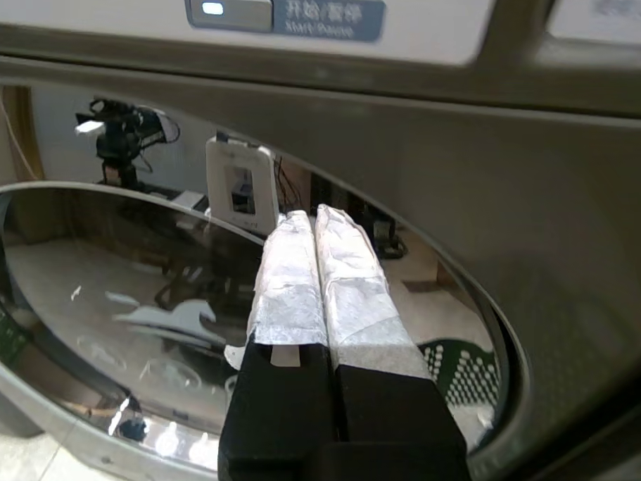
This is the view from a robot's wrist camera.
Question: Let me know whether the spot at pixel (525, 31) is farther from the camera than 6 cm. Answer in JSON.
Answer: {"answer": true}

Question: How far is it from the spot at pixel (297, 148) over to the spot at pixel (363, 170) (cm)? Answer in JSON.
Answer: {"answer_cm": 2.6}

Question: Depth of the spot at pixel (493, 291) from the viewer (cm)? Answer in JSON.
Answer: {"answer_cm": 22.0}

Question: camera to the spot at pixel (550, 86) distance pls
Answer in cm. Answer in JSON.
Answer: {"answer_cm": 14.7}

